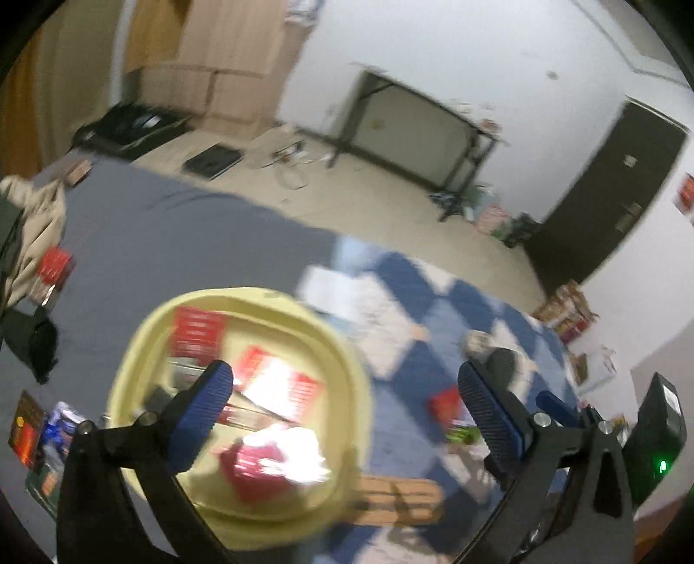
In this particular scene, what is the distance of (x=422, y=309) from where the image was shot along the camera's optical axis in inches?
16.35

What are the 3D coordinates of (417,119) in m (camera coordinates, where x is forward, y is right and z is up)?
(1.621, 0.531, 1.192)

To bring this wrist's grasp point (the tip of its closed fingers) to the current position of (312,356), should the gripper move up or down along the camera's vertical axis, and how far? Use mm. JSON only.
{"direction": "down", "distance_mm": 50}

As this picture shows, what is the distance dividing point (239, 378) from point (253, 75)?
170.1 cm

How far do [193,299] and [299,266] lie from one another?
0.166 meters

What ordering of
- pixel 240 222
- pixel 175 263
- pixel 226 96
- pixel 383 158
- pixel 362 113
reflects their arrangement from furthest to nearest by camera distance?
pixel 383 158, pixel 362 113, pixel 226 96, pixel 240 222, pixel 175 263

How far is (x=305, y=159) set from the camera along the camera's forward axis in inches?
62.09

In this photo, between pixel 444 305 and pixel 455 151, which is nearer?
pixel 444 305

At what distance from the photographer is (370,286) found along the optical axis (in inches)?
16.00

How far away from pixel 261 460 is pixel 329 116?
2082 millimetres

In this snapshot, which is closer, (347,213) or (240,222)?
(240,222)

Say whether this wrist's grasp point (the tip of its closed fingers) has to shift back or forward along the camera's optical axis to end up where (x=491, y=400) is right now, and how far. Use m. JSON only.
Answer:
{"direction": "back", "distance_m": 0.053}

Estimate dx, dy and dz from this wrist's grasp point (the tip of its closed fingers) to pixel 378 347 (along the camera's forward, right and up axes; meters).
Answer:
(0.223, 0.047, -0.052)

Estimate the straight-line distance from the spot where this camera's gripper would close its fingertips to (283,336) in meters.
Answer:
0.185

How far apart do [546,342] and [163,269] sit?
0.783m

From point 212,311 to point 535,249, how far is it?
8.292 feet

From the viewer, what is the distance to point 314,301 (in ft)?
1.184

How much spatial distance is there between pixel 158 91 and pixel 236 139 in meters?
0.803

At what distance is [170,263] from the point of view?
31.4 cm

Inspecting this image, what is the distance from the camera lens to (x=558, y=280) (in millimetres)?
1625

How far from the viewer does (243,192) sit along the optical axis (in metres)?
1.180

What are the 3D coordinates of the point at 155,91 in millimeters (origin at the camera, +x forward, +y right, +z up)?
(1167, -1348, 1376)

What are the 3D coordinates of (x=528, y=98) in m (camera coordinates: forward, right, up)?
(1.235, 1.359, 1.360)

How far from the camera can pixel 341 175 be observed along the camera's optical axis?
5.275 feet

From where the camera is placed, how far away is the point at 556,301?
1255 mm

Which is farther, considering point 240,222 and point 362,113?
point 362,113

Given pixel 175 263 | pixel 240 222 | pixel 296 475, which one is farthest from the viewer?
pixel 240 222
